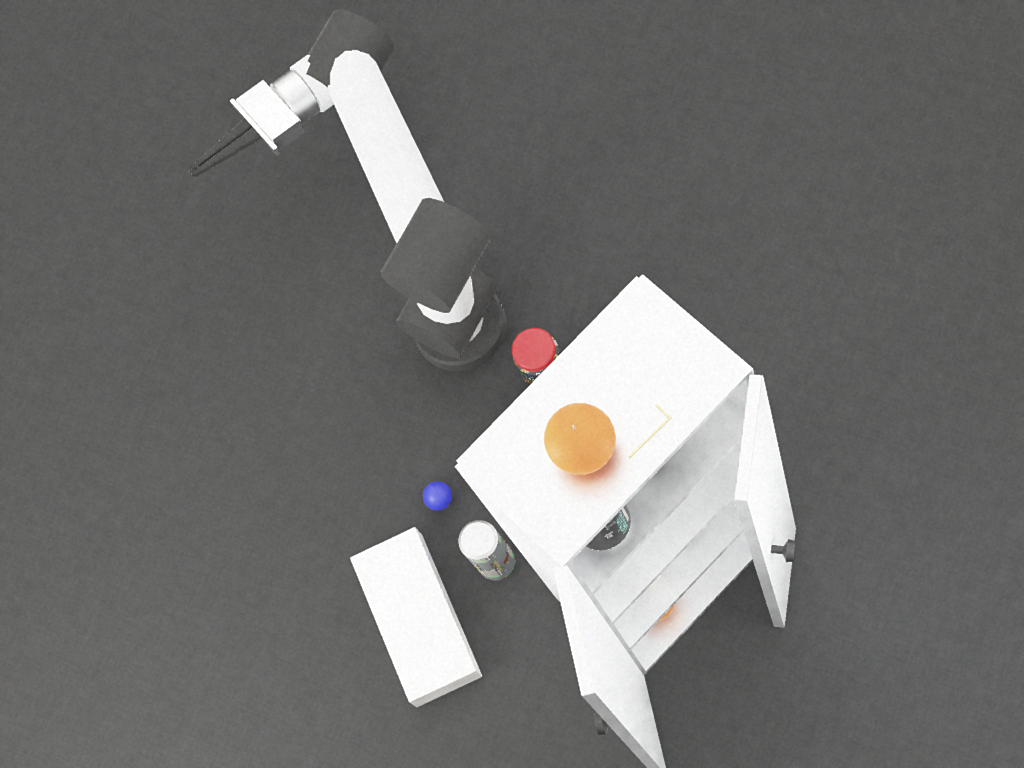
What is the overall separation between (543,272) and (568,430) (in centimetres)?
87.7

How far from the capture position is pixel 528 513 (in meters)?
2.108

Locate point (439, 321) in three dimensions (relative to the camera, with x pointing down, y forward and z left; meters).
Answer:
(-0.085, 2.756, 0.099)

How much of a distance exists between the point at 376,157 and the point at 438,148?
31.4 centimetres

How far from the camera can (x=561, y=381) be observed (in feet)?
7.044

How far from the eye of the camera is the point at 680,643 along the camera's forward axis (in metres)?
2.703

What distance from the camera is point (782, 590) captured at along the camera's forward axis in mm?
2596

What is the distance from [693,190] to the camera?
290.4cm

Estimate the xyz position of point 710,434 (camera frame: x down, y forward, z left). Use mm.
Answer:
(57, 2267, -223)

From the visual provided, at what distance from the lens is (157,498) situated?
2.908m

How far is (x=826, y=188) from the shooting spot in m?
2.867

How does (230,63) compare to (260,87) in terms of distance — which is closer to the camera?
(260,87)

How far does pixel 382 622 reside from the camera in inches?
107.92

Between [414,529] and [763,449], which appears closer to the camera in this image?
[763,449]

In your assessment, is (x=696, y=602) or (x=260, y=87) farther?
(x=260, y=87)

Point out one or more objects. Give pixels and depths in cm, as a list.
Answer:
- ball [437, 495]: 279.0 cm
- can [486, 550]: 265.3 cm

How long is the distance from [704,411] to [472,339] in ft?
2.617

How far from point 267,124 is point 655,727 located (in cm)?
100.2
